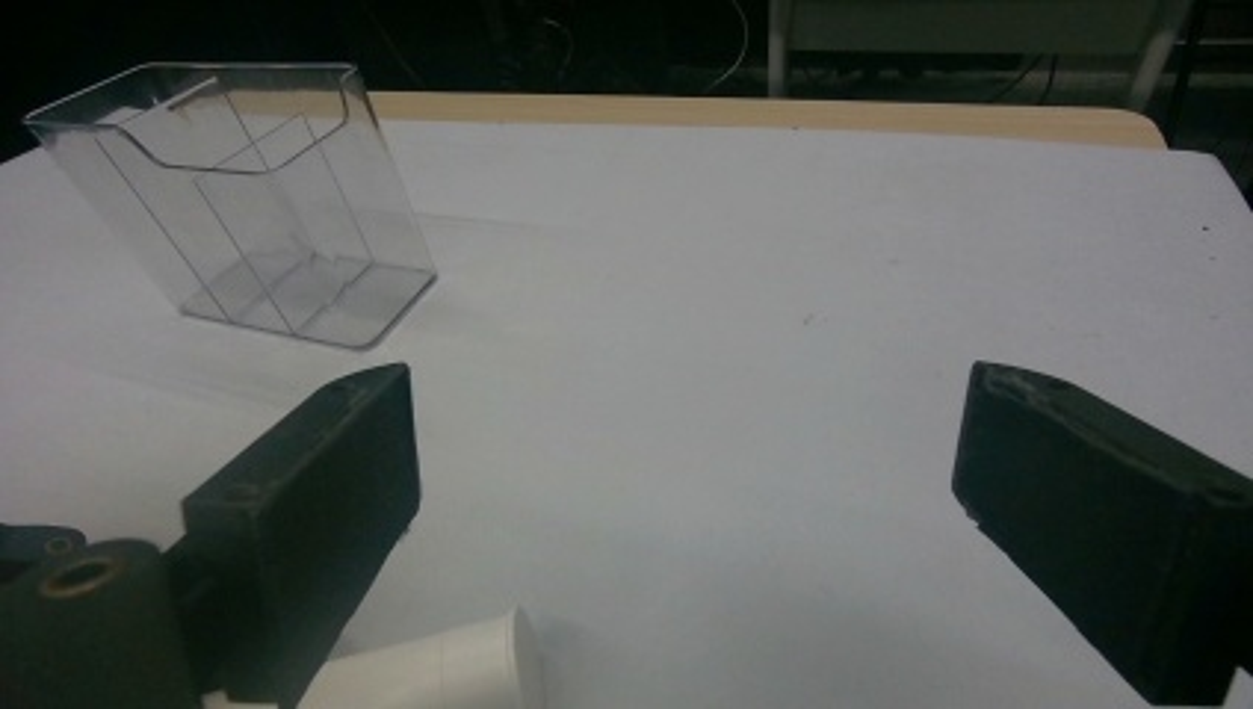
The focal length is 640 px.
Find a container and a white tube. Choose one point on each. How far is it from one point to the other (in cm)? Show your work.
Container: at (229, 190), depth ≈ 23.1 cm
White tube: at (468, 669), depth ≈ 14.8 cm
Gap in the image plane ≈ 17.0 cm
Depth gap = 23.1 − 14.8 = 8.3 cm
Distance = √(gap in the image plane² + depth gap²) = √(17.0² + 8.3²) = 18.9 cm
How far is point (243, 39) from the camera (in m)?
1.275
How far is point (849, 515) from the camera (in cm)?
19.3
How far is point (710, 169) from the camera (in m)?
0.357
